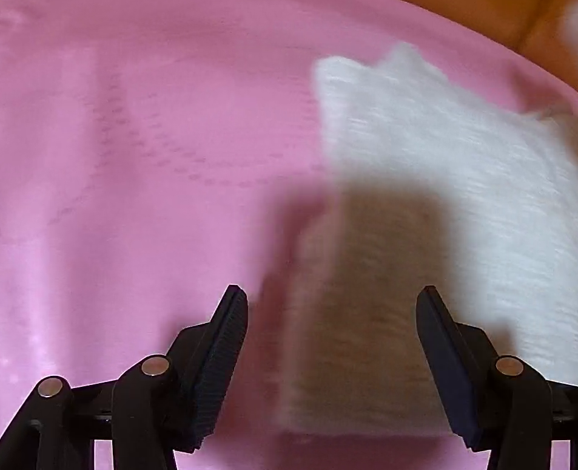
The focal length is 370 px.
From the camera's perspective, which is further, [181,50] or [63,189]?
[181,50]

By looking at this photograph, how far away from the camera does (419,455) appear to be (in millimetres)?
134

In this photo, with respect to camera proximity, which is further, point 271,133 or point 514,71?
point 514,71

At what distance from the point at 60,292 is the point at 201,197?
3.39 inches

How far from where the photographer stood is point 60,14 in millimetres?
241

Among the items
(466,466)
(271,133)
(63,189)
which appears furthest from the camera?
(271,133)

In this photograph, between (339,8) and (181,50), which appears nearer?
(181,50)

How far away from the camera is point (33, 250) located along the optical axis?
154mm

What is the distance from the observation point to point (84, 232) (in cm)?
16.6

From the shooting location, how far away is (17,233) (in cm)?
15.4

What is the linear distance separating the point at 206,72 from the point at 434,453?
260mm

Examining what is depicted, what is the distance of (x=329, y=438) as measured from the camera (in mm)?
137

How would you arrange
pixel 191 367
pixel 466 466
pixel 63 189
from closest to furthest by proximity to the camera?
pixel 191 367 → pixel 466 466 → pixel 63 189

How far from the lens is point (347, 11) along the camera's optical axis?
34.0 cm

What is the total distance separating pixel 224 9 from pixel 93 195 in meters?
0.22

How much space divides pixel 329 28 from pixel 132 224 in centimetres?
25.7

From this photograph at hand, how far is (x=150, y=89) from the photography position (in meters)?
0.22

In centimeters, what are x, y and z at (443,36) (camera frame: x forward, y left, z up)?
(36.3, -17.4, 22.8)

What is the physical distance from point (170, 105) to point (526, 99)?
35.7 centimetres

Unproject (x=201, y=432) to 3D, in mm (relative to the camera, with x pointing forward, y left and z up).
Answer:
(74, 20, -44)

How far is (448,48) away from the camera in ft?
1.14

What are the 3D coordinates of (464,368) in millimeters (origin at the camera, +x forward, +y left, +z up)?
(77, -40, -32)

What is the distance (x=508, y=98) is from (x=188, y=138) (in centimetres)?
31.4
